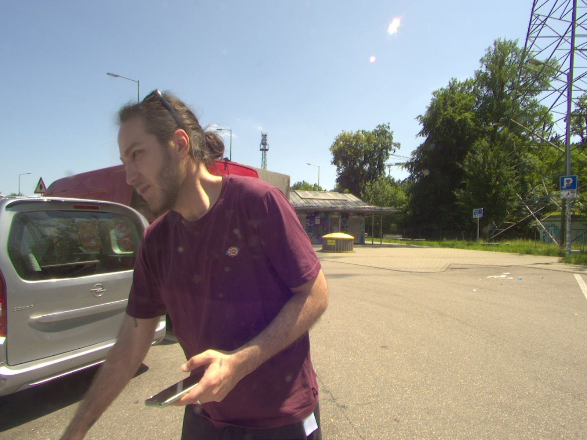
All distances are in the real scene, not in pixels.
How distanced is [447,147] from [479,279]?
4642 cm

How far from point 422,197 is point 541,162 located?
1953cm

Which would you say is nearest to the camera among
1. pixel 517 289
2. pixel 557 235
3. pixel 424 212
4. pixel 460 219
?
pixel 517 289

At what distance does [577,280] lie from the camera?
10697 mm

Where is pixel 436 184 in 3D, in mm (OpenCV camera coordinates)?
(19318, -4643, 48924)

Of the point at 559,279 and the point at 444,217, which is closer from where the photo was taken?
the point at 559,279

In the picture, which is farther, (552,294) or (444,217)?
(444,217)

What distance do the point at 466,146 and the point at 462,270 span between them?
138ft

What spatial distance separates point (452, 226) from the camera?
159ft

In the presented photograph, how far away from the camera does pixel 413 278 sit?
11.3 m

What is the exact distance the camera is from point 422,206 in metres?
52.9

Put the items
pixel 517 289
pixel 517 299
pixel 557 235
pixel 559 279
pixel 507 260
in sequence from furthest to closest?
1. pixel 557 235
2. pixel 507 260
3. pixel 559 279
4. pixel 517 289
5. pixel 517 299

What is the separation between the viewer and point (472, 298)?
7884 mm

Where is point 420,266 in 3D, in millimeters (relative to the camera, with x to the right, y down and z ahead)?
(5297, 1850, 15022)

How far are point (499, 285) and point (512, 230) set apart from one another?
44.8m

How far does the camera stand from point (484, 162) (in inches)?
1278

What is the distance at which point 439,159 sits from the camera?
49408 millimetres

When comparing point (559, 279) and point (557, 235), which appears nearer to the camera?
point (559, 279)

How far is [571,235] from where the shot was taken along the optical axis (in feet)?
115

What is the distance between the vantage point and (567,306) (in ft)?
23.3

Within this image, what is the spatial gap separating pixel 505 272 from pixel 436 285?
192 inches

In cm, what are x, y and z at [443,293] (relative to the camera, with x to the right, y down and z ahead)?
(353, 168, 854)

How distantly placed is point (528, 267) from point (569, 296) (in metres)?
6.88
